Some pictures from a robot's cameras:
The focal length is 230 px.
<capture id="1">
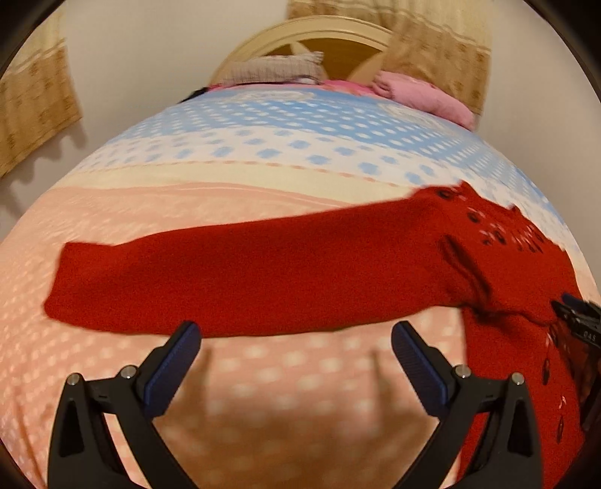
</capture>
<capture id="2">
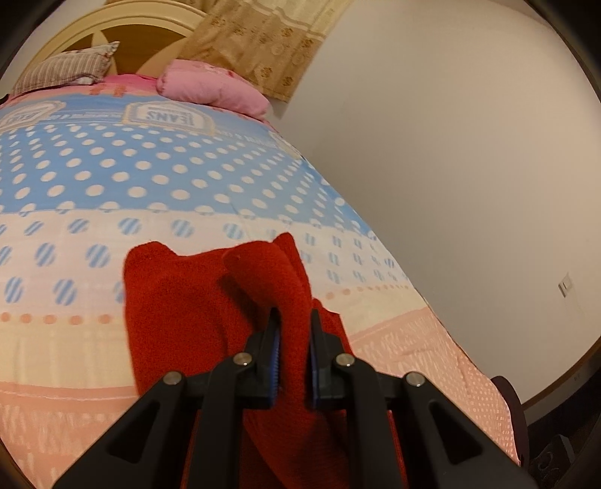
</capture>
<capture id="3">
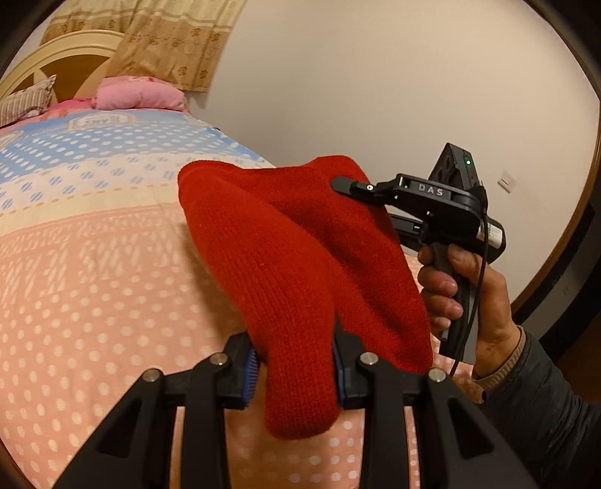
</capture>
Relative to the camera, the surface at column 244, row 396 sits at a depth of 2.7 in.
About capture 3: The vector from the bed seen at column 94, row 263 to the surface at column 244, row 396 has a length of 9.2 in.
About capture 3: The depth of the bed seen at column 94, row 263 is 7.2 in.
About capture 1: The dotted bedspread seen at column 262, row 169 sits 10.9 in from the camera.
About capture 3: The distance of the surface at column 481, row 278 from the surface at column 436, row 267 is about 1.8 in.
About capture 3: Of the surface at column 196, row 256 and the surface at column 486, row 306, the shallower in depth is the surface at column 486, row 306.
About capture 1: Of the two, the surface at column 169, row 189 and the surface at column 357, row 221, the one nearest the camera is the surface at column 357, row 221.
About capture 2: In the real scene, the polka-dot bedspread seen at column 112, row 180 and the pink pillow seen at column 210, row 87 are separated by 30.7 in, point to point.
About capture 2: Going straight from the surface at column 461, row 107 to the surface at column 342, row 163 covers 39.6 in.
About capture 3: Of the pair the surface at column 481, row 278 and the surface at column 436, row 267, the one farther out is the surface at column 436, row 267.
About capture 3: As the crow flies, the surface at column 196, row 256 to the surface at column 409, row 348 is 9.6 in.
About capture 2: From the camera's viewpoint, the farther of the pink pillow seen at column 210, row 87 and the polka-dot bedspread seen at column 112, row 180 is the pink pillow.
